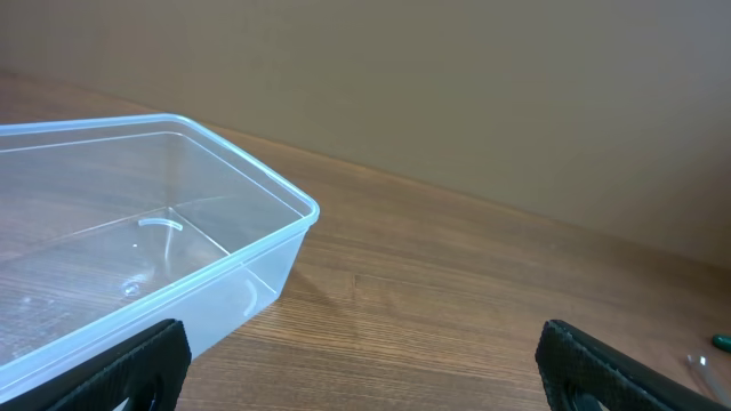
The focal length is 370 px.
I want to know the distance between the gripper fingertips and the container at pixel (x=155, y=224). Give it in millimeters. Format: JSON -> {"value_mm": 325}
